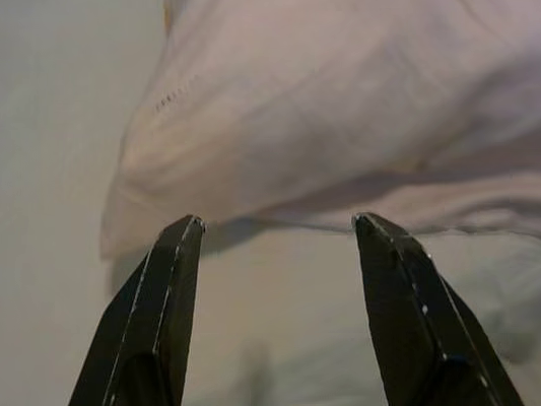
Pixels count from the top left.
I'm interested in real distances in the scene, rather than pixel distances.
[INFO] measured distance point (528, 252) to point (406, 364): 0.246 m
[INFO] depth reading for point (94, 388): 0.063 m
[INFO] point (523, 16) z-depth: 0.209 m
